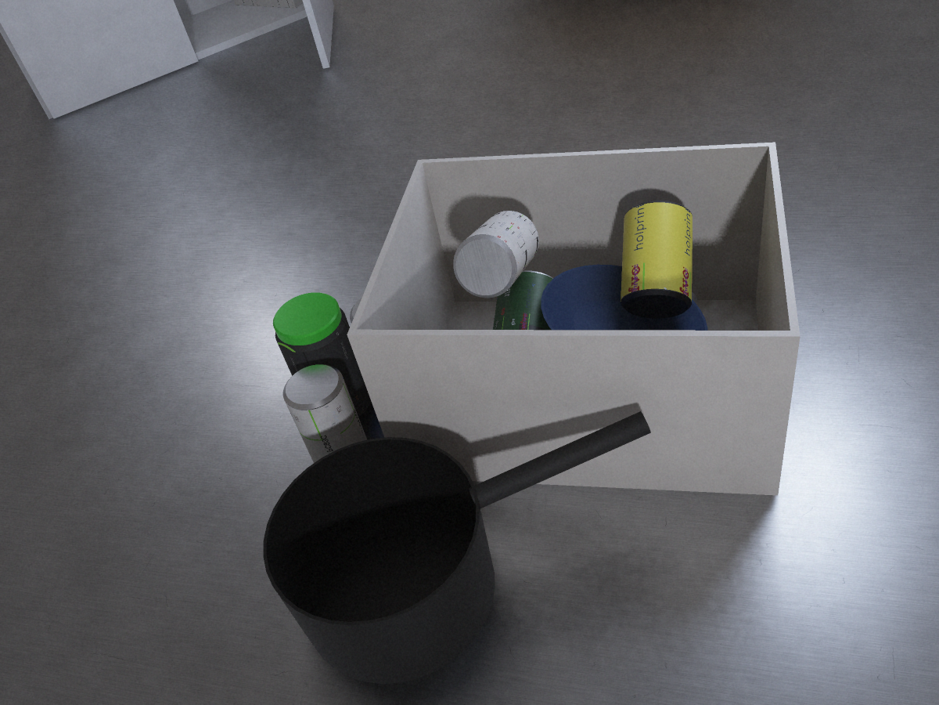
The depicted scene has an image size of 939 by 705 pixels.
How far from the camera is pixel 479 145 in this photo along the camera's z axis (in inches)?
56.41

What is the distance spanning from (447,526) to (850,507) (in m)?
0.400

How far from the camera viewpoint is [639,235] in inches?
35.46

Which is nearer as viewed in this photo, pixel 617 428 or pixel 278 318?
pixel 617 428

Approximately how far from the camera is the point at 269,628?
0.838m

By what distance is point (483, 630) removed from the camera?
79.9cm

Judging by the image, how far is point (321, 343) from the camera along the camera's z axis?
930 millimetres

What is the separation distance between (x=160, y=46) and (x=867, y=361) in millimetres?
1570

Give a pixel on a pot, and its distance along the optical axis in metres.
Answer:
(399, 549), 0.874 metres

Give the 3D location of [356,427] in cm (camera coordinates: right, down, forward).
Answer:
(-12.5, 8.3, 93.7)

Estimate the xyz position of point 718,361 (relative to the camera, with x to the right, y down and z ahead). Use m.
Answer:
(0.216, 0.008, 0.735)

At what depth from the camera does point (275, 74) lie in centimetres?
177.6

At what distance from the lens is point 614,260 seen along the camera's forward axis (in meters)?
1.047

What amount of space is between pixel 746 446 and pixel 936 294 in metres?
0.390

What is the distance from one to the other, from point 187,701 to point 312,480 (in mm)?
233

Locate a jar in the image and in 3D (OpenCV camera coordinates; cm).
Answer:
(319,341), at (-16.4, -1.2, 93.0)

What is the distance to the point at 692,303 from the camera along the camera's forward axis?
0.933m

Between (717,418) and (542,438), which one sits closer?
(717,418)

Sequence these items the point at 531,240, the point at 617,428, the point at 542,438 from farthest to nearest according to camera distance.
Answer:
the point at 531,240 → the point at 542,438 → the point at 617,428
